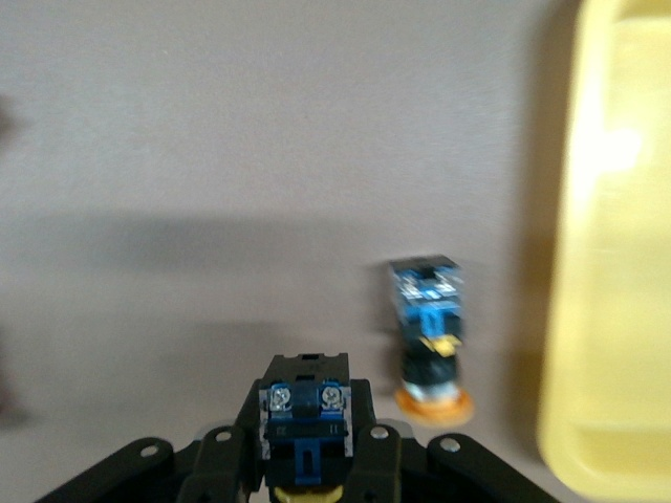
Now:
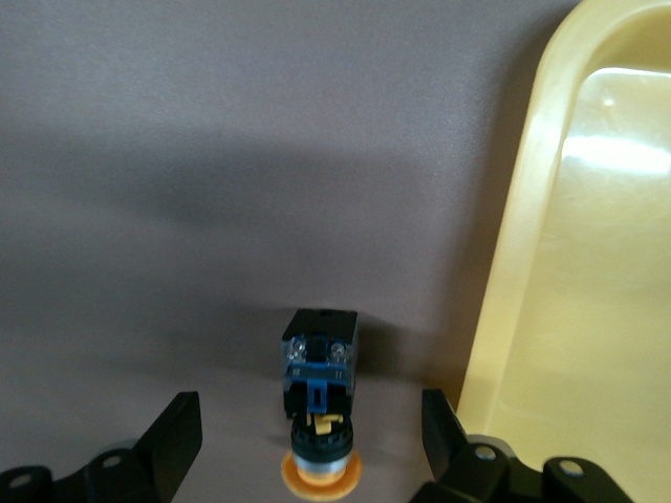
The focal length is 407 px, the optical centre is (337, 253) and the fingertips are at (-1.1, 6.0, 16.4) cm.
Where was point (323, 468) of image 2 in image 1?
[437, 390]
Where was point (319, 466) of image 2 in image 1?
[432, 388]
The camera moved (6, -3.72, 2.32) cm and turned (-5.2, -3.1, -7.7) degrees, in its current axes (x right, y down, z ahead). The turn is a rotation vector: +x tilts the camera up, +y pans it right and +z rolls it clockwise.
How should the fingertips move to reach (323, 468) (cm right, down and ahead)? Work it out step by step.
Same point in image 1: (437, 390)
Lens distortion: small
Without the rotation = (437, 390) rotated by (5.2, 3.1, 7.7) degrees = (441, 365)
Parallax in x = 441 - 323 = 118 px
Pixels from centre = 441 - 337 = 104 px
Depth = (focal length * move right - pixels from centre * move ahead) / parallax = (407 * 6 - 104 * 2.32) / 118 = (2442 - 241.28) / 118 = 2200.72 / 118 = 18.7 cm
Right of the camera: about -0.7 cm
Down from the camera: about 10.1 cm
From the fingertips = (right, down, depth) - fingertips = (-0.7, 10.1, 18.7) - (-1.1, 6.0, 16.4) = (0.4, 4.1, 2.3) cm
Between the fingers? no
